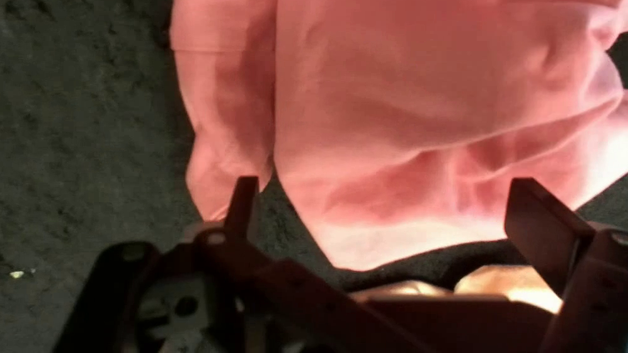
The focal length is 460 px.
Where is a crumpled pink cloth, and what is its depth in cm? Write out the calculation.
Pixel: (409, 76)
Edge pixels: (179, 85), (622, 85)
Size in pixels = 622 - 179 = 443 px
True size ~ 15.4 cm
Distance from the camera = focal length * true size / size in pixels = 460 * 15.4 / 443 = 16.0 cm
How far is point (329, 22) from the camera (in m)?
0.16
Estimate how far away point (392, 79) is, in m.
0.15
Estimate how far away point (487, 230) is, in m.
0.19
